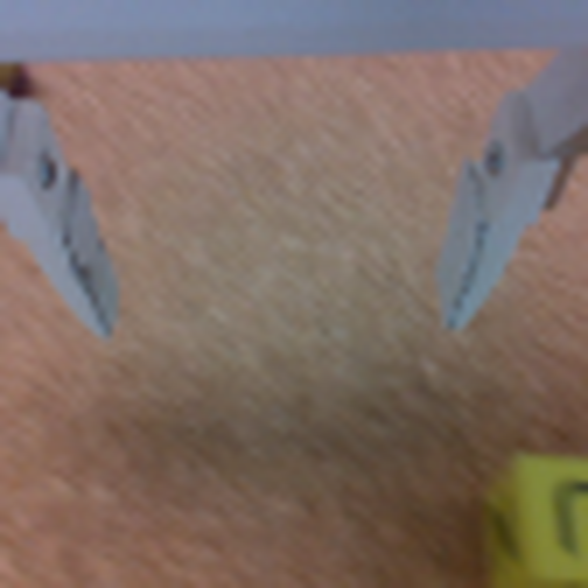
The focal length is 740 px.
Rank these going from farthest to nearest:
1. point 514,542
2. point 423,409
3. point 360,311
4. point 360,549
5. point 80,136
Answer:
point 80,136 → point 360,311 → point 423,409 → point 360,549 → point 514,542

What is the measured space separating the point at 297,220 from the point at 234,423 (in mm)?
94

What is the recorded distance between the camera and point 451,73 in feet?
1.194

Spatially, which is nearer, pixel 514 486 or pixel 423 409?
pixel 514 486

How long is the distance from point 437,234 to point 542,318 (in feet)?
0.177

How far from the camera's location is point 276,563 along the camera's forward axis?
0.226 m

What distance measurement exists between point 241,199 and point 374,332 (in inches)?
3.26

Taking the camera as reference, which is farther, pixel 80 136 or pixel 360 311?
pixel 80 136

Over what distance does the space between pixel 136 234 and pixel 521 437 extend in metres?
0.165

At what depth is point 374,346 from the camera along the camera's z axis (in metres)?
0.272

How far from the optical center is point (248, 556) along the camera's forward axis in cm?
22.7

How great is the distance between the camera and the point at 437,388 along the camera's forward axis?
0.264 metres

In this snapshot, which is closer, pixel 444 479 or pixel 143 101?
pixel 444 479

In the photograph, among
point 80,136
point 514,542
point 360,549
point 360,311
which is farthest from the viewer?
point 80,136

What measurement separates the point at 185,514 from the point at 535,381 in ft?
0.433

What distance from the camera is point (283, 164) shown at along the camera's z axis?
1.059 feet

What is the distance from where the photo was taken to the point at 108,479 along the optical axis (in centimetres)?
23.9

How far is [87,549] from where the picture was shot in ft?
0.746

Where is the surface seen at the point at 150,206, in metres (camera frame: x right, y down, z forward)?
(-0.062, -0.037, 0.305)

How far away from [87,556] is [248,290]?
4.30 inches

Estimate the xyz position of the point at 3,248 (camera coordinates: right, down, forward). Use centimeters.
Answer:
(-11.6, -1.8, 29.0)

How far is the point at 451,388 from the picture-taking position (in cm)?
26.4

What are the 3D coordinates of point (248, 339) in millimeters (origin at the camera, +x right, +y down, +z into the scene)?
(-19, 16, 271)
